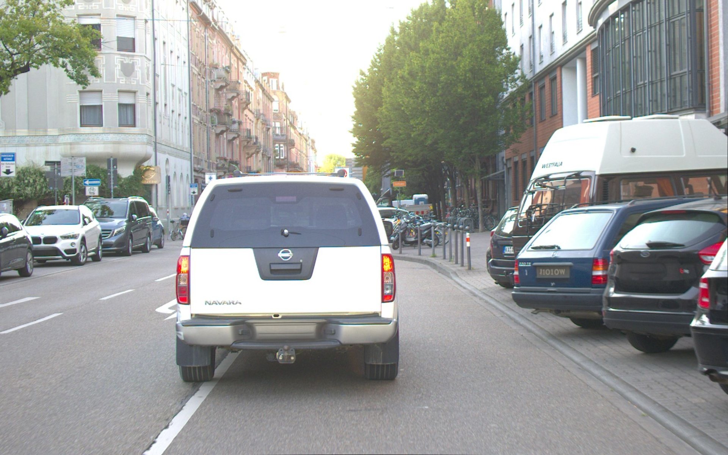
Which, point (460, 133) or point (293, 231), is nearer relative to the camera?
point (293, 231)

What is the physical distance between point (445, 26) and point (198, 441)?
166 feet

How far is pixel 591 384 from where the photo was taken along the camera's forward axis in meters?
11.0

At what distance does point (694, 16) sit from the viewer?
33032 mm

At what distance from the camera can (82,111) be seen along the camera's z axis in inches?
2474

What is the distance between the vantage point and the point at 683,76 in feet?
110

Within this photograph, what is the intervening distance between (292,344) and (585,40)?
4470 cm

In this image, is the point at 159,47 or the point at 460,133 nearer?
the point at 460,133

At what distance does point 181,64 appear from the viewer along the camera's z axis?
3039 inches

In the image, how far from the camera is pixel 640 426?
9.01m

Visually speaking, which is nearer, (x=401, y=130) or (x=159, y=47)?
(x=159, y=47)

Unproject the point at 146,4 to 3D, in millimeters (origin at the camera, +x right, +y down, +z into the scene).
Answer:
(-10547, -10615, 63681)

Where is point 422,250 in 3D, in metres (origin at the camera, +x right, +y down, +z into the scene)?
(1.83, 0.83, 38.93)

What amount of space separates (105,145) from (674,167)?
48.7 meters

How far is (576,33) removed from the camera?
181 ft

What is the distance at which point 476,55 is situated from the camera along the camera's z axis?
5642cm

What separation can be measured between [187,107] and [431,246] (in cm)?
4471

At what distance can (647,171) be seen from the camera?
1682cm

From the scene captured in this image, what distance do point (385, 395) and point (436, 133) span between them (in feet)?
157

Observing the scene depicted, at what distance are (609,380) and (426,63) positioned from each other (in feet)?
154

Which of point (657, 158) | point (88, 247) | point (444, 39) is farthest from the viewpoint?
point (444, 39)

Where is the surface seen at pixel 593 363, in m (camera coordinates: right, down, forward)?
(2.17, 1.32, 12.20)

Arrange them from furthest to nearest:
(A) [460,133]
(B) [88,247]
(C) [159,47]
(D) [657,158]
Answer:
(C) [159,47] > (A) [460,133] > (B) [88,247] > (D) [657,158]
